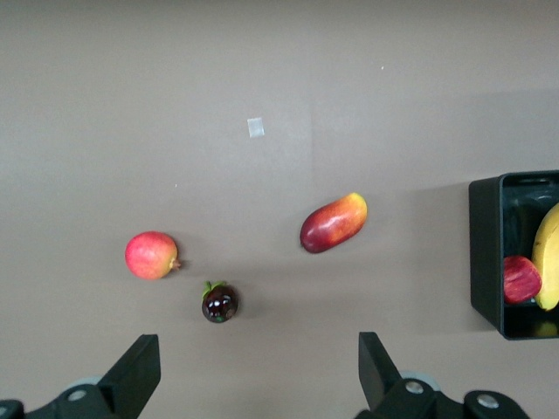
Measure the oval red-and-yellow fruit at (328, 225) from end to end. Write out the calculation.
True size ~ 11.4 cm
Edge pixels: (300, 240), (366, 207)
Size in the image = sqrt((366 - 300)**2 + (240 - 207)**2) = 74 px
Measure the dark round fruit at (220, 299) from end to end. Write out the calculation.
True size ~ 5.9 cm
Edge pixels: (220, 285), (220, 322)
Size in the image = 322 - 285 = 37 px
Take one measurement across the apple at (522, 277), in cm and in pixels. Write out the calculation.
True size ~ 7.0 cm
Edge pixels: (522, 256), (522, 301)
Size in the image = 301 - 256 = 45 px
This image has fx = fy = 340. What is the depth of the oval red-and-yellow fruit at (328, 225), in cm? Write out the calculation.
Depth = focal length * true size / size in the image = 340 * 11.4 / 74 = 52.4 cm
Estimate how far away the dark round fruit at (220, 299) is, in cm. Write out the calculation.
Depth = focal length * true size / size in the image = 340 * 5.9 / 37 = 54.2 cm
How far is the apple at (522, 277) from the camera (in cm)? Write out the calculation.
Depth = focal length * true size / size in the image = 340 * 7.0 / 45 = 52.9 cm
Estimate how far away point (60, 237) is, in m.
0.585
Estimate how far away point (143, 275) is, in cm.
52.5
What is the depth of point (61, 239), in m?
0.585
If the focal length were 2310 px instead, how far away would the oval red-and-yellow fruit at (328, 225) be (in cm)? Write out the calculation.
Depth = focal length * true size / size in the image = 2310 * 11.4 / 74 = 355.9 cm
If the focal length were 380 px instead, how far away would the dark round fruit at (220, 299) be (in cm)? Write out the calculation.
Depth = focal length * true size / size in the image = 380 * 5.9 / 37 = 60.6 cm
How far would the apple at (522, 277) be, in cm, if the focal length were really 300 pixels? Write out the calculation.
Depth = focal length * true size / size in the image = 300 * 7.0 / 45 = 46.7 cm
